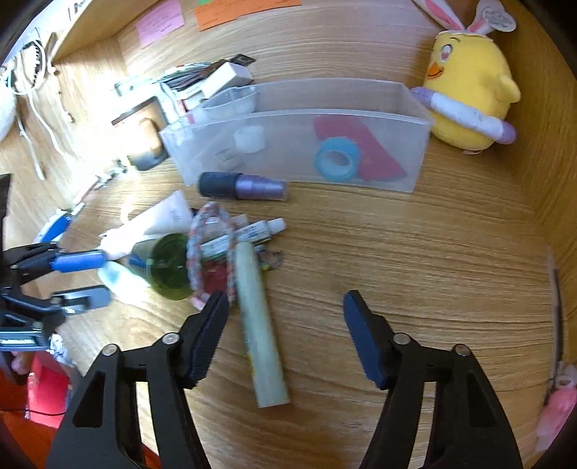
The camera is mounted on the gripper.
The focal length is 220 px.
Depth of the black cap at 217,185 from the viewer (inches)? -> ~7.7 in.
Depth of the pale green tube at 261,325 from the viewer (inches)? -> ~4.6 in.
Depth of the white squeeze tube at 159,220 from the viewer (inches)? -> ~6.4 in.
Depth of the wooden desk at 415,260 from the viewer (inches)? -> ~5.3 in.
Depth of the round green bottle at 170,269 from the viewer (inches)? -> ~4.6 in.
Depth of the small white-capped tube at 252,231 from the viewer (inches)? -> ~6.3 in.
